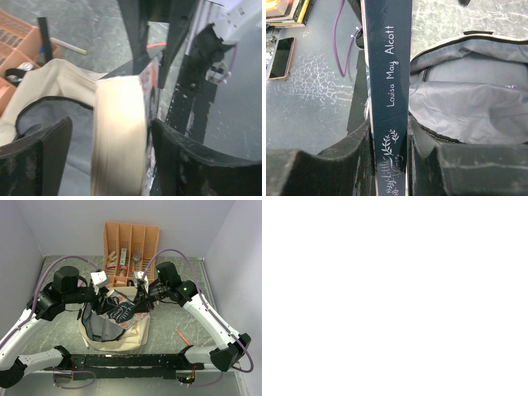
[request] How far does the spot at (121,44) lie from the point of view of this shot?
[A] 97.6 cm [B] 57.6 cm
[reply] [B] 57.6 cm
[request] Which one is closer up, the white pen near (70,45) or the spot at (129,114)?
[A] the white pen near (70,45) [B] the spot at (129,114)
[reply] [B] the spot at (129,114)
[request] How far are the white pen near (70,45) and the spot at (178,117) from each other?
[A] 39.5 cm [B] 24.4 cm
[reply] [A] 39.5 cm
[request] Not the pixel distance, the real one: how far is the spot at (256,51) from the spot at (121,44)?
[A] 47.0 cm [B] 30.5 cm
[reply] [A] 47.0 cm
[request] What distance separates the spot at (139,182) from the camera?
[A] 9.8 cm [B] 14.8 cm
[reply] [A] 9.8 cm
